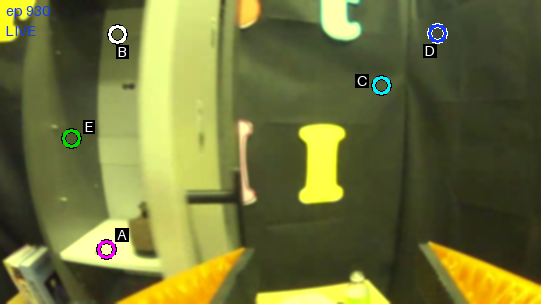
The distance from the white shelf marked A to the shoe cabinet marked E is 25.9 cm.
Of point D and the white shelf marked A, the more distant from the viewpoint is point D.
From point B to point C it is 87.8 cm.
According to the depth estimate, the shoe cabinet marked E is 61.1 cm from the camera.
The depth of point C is 110.8 cm.
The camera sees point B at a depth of 72.0 cm.
